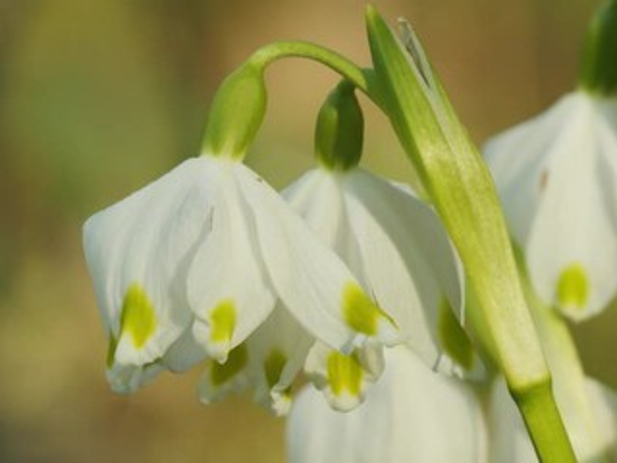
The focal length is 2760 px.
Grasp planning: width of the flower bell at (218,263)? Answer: 2 centimeters.
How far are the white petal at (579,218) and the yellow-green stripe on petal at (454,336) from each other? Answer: 4 centimeters.
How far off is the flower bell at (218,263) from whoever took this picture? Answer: 20 centimeters.
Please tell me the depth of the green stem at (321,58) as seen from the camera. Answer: 21 centimeters.
